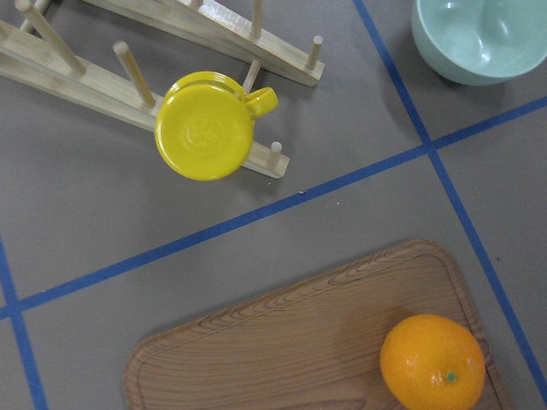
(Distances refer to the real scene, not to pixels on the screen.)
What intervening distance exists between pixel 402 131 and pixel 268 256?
161mm

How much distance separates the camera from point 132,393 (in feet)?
0.955

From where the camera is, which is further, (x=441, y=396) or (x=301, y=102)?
(x=301, y=102)

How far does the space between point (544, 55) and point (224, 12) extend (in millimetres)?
259

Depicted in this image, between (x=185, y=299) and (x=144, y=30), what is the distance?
0.240 metres

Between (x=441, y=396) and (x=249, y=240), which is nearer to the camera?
(x=441, y=396)

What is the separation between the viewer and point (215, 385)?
29.7cm

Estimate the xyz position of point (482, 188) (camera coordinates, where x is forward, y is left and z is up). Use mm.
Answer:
(347, -183, 16)

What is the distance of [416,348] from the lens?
0.276 meters

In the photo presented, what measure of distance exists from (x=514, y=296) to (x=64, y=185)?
1.266ft

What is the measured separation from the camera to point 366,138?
34.9cm

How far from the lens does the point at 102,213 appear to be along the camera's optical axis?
0.326 metres

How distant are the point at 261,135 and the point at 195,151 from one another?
4.51 inches

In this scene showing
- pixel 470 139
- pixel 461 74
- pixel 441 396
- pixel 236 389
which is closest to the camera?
pixel 441 396

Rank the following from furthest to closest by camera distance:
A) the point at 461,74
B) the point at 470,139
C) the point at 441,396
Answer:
1. the point at 470,139
2. the point at 461,74
3. the point at 441,396

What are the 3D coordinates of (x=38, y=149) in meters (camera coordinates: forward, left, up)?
(0.332, 0.197, 0.048)

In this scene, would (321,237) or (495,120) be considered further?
(495,120)

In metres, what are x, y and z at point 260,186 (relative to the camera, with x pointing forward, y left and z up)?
(0.337, 0.011, 0.017)

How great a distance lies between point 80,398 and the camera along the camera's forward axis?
299 millimetres

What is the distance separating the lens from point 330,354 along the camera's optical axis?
306 mm

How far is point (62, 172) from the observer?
12.98 inches

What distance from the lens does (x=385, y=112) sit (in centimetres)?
35.4

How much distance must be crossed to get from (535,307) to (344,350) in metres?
0.169
